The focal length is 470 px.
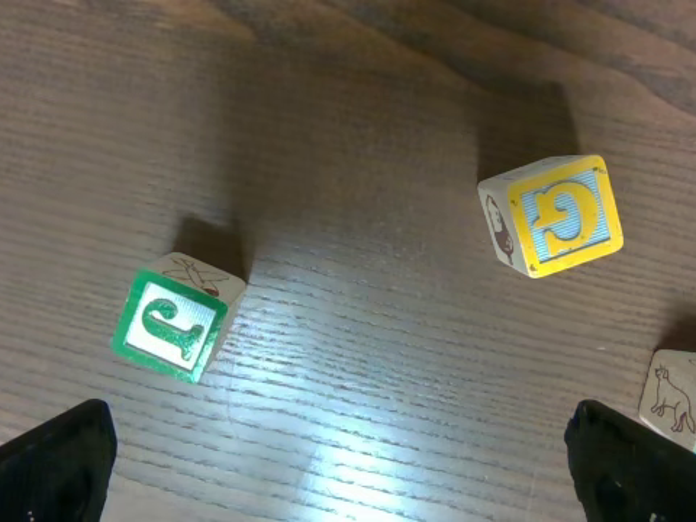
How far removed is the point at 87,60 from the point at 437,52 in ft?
0.393

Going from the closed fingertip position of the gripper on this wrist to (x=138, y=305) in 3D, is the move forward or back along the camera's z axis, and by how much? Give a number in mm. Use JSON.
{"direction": "forward", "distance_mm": 47}

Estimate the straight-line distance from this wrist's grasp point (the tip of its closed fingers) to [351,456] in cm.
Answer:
10.1

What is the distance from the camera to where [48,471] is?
7.6 centimetres

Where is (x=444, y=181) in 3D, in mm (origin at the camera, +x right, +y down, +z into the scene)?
(34, -28, 168)

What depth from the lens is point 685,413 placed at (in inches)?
6.31

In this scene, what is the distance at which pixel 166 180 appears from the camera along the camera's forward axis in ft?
0.545

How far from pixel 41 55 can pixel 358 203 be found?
0.121 meters

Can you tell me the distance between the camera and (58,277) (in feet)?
0.564

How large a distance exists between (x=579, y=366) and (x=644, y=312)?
0.102 feet

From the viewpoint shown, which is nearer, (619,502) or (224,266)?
(619,502)

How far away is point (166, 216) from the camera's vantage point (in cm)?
16.9

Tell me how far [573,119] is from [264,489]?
7.16 inches

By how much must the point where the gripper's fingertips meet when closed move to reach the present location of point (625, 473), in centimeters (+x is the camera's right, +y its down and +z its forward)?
(4.7, -0.1, -2.1)

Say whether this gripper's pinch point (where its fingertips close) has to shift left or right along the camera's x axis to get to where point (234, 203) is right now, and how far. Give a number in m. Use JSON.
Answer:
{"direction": "left", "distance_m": 0.038}

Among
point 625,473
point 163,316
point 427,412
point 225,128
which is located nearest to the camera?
point 625,473

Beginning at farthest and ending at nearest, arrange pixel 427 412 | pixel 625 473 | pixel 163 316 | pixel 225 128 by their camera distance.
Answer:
1. pixel 427 412
2. pixel 225 128
3. pixel 163 316
4. pixel 625 473

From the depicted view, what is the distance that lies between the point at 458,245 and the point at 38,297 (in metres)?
0.158

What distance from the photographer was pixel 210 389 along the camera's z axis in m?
0.180

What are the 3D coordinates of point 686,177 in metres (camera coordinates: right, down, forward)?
(0.120, -0.030, 0.169)

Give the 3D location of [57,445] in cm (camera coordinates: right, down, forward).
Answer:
(-4.9, 3.1, 7.7)

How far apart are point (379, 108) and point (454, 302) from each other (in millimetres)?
75

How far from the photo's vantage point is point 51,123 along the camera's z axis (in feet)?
0.532

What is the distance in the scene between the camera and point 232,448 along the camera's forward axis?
18.5 cm

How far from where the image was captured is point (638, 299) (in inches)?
6.95

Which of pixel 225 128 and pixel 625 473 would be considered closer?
pixel 625 473

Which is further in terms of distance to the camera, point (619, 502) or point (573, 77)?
point (573, 77)
